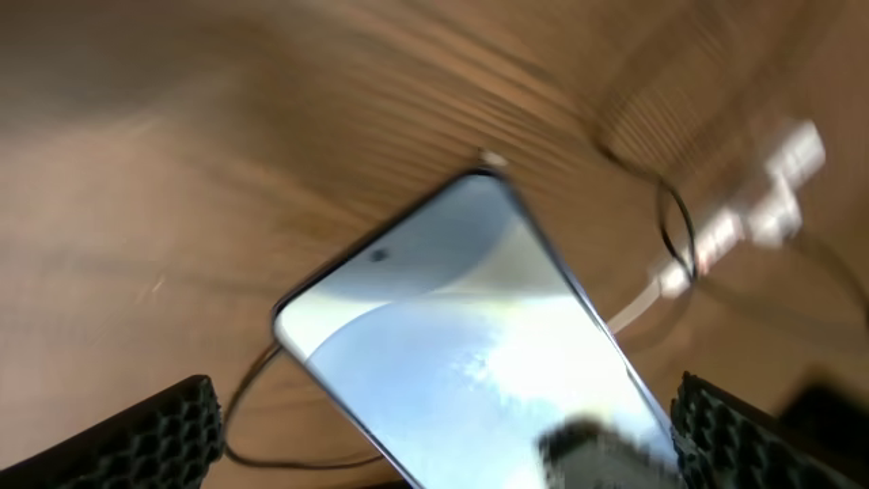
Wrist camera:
fingertip move to the phone ... right 0.002 m, up 0.001 m, forward 0.025 m
